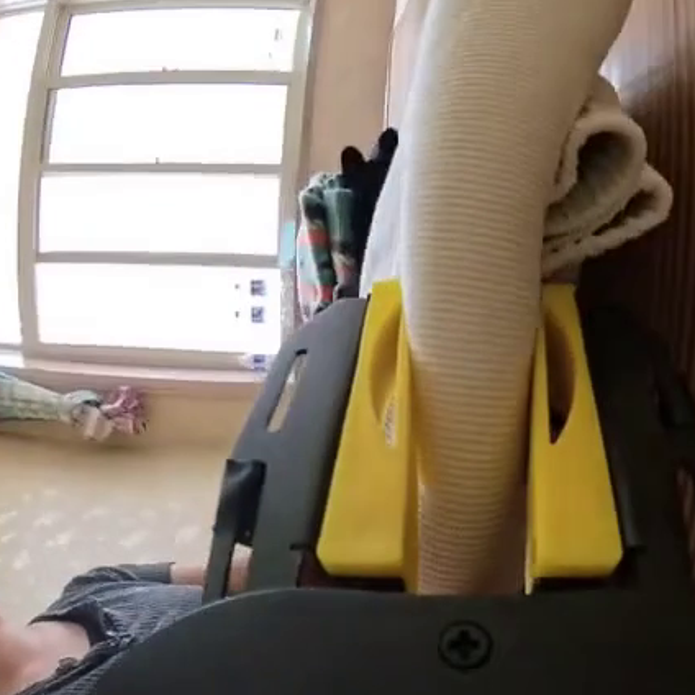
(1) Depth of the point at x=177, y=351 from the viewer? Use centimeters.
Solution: Looks like 220.9 cm.
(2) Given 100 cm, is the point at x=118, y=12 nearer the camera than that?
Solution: No.
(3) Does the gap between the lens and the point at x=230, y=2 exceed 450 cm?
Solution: No.
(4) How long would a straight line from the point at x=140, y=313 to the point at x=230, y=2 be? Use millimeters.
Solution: Estimated: 1550 mm.
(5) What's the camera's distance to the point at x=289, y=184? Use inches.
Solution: Around 78.1 in.
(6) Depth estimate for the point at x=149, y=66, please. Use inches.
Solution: 75.9 in from the camera.
